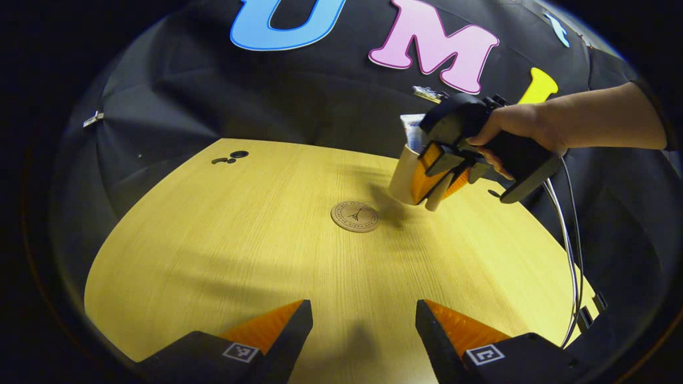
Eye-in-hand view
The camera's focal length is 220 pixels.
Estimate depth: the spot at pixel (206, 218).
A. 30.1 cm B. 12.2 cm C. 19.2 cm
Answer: A
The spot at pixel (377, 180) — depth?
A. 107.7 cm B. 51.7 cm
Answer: B
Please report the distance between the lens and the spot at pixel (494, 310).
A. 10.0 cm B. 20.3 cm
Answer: B
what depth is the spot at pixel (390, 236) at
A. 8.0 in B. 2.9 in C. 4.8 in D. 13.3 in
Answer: D
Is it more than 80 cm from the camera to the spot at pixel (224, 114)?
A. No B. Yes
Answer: A
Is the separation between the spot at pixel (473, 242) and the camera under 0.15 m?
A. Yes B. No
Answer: B
